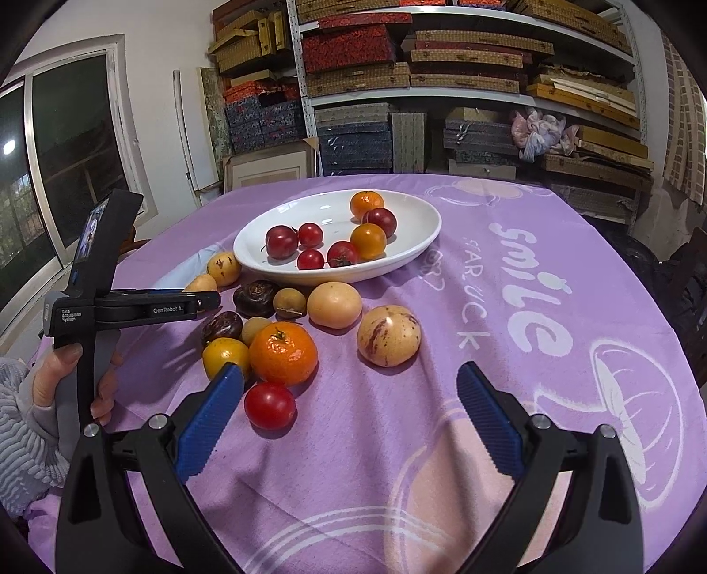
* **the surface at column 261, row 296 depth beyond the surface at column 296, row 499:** 12.7 centimetres
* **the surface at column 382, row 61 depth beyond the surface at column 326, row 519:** 79.5 centimetres
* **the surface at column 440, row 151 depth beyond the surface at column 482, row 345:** 107.5 centimetres
